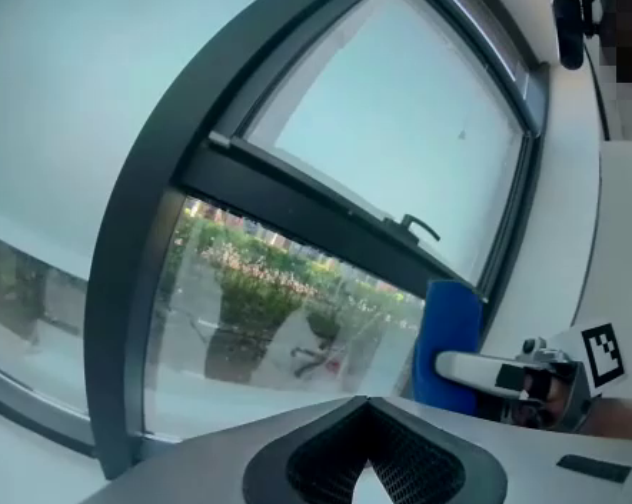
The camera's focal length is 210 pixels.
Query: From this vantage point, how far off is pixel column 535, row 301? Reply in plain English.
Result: 46.1 cm or so.
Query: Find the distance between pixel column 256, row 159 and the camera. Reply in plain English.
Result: Roughly 34.9 cm from the viewpoint.
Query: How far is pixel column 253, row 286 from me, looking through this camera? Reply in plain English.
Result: Approximately 48.7 cm.
